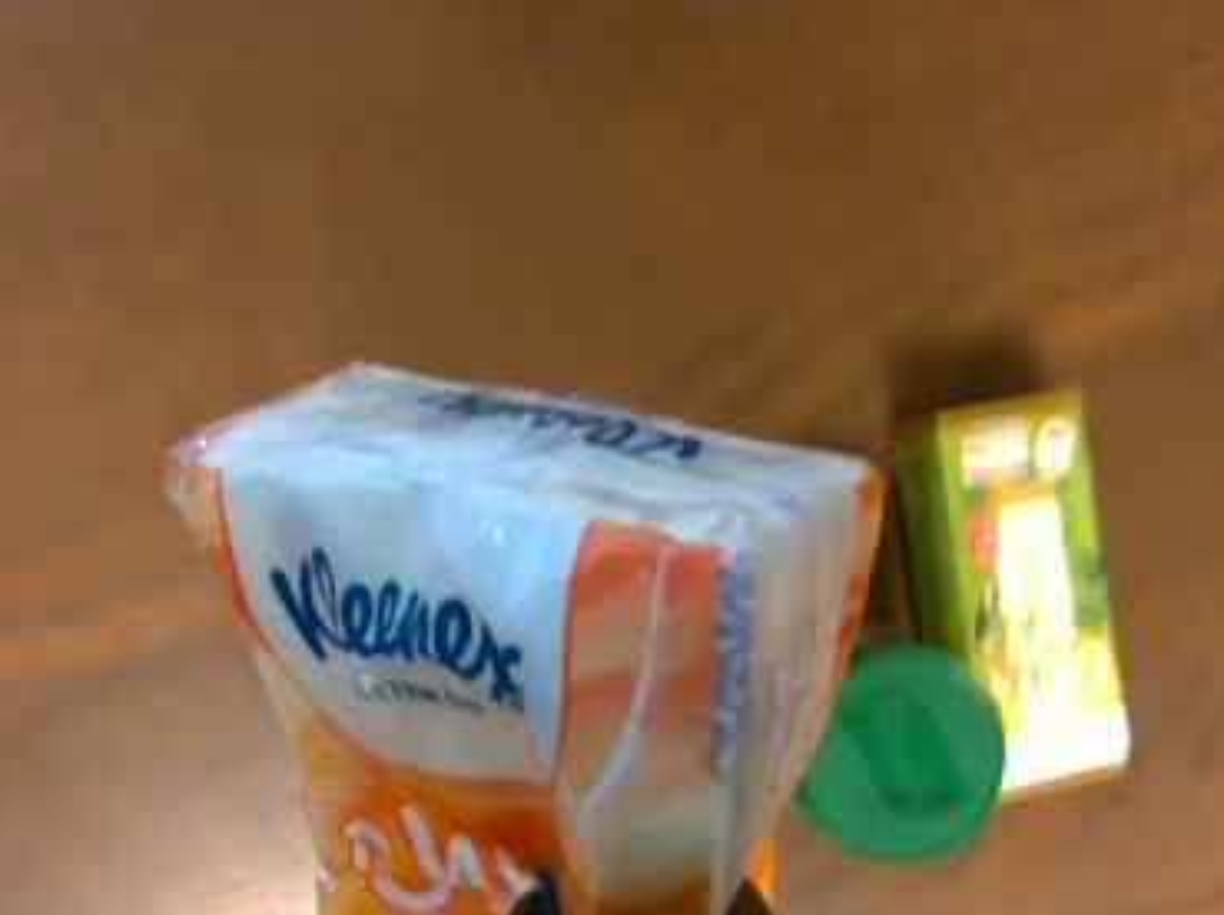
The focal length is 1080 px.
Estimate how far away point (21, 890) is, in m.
0.369
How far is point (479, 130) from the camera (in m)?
0.373
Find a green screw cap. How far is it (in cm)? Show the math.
Pixel: (900, 790)
Endpoints: (872, 858), (951, 657)
Span in the image = sqrt((951 - 872)^2 + (858 - 657)^2) = 216 px
Actual span: about 6.6 cm
Depth = focal length * actual span / span in the image = 1080 * 6.6 / 216 = 33.0 cm
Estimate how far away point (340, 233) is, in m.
0.369
